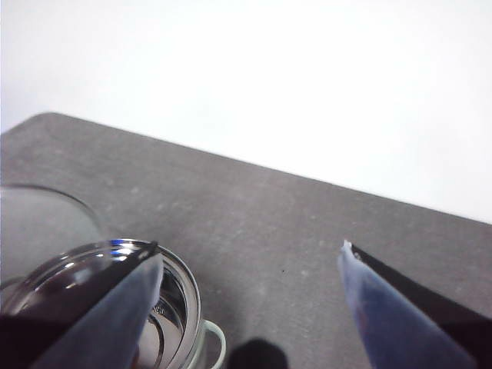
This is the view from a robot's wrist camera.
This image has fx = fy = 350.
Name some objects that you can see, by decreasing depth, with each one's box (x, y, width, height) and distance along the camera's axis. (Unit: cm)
- transparent lid: [0, 184, 110, 105], 67.8 cm
- metal pot: [2, 239, 224, 130], 49.6 cm

